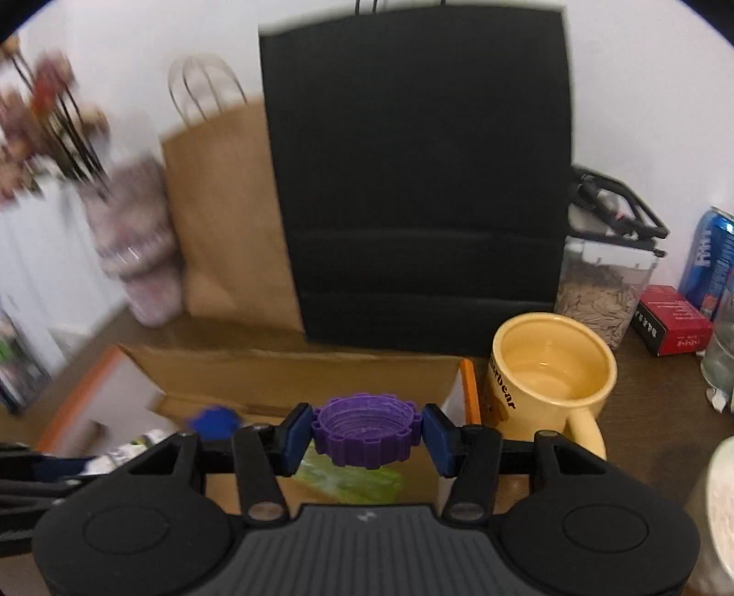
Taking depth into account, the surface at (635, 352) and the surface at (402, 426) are 34 cm apart.
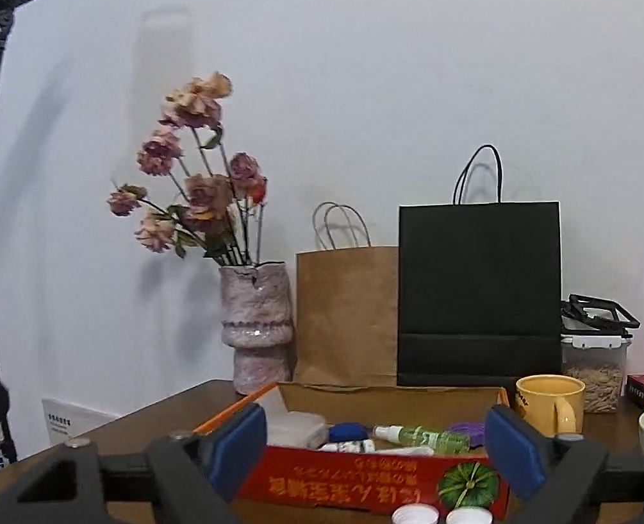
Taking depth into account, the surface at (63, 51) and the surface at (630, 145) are 155 cm apart.
